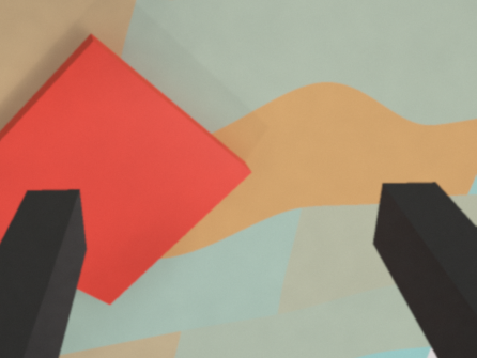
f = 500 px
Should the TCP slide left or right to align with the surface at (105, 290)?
left
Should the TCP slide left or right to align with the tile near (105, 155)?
left
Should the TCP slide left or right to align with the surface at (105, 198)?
left
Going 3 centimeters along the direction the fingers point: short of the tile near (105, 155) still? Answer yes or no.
Yes
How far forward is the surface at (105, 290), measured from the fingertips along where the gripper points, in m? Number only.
0.05
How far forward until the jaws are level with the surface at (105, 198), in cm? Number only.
5
